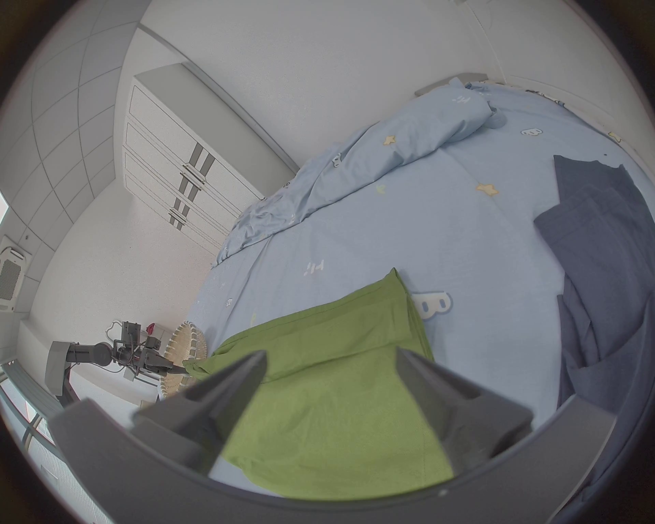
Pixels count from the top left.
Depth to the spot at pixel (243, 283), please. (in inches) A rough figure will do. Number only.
22
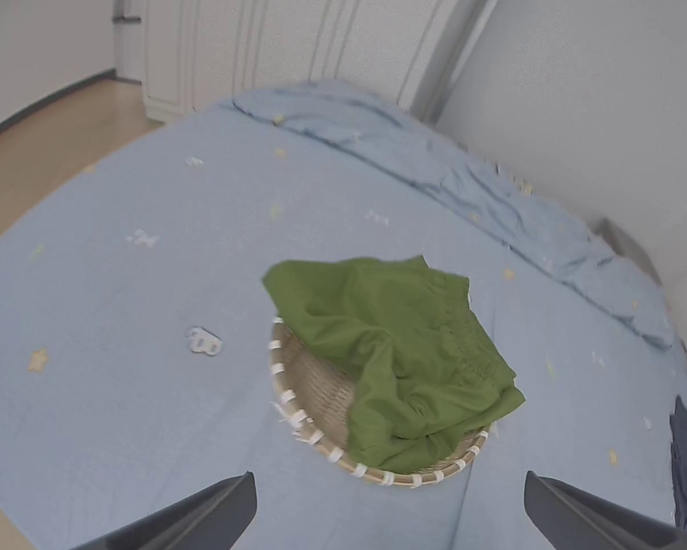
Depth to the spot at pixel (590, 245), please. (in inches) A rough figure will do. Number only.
30
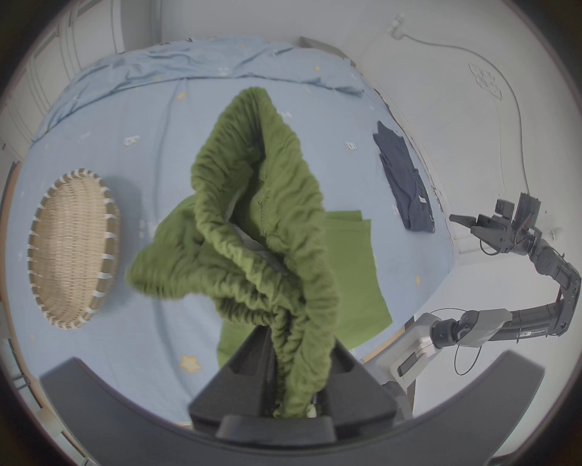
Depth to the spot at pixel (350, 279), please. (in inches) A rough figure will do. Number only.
12
